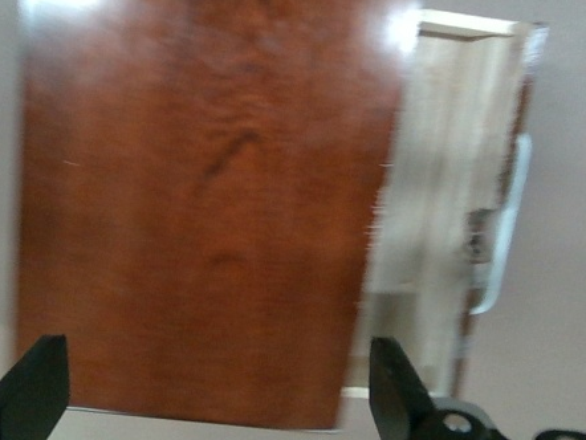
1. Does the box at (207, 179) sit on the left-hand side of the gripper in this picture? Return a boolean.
True
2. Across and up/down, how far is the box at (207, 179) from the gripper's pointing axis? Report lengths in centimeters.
The in-plane displacement from the gripper axis to the box at (207, 179) amounts to 2.0 cm left and 3.9 cm up.
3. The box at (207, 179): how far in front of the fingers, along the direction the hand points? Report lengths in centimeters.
Moving straight along its axis, the tool tip reaches the level of the box at (207, 179) after 19.6 cm.
